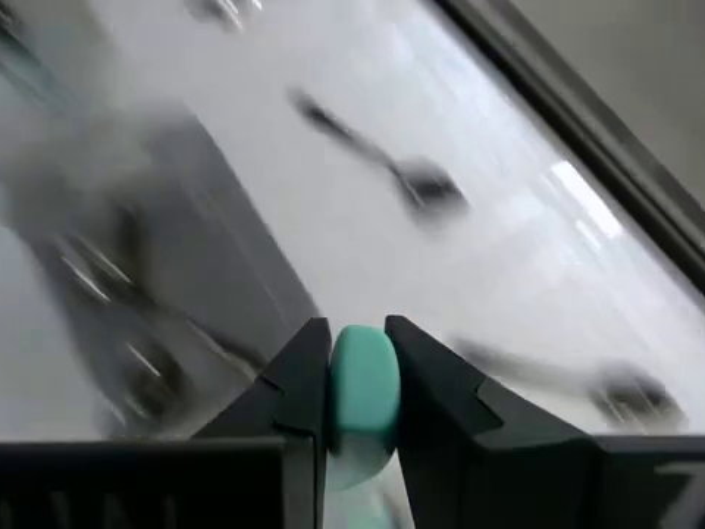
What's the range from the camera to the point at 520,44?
50.7 centimeters.
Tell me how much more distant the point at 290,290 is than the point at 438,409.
By about 31.0 centimeters.
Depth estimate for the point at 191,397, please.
The depth is 33.9 centimeters.
